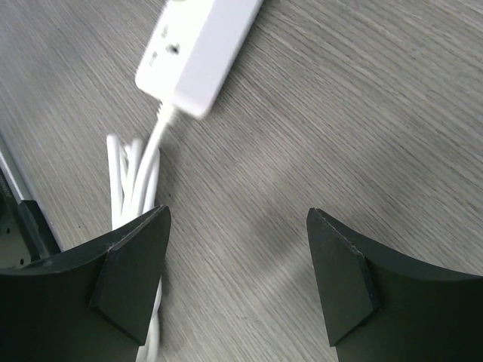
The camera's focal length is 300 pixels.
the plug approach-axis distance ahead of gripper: 93 mm
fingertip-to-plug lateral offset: 23 mm to the left
